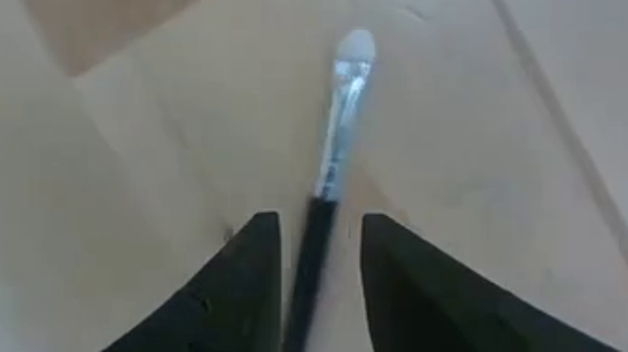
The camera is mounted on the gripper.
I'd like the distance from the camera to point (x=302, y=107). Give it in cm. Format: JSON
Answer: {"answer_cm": 13.3}
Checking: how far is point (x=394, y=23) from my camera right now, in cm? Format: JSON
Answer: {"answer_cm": 13.1}
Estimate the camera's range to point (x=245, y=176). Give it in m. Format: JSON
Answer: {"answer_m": 0.134}
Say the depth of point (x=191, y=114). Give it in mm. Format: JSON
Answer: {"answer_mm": 132}
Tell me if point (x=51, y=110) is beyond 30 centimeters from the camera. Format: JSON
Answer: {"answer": false}
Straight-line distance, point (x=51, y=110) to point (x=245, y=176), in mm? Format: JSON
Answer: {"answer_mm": 45}
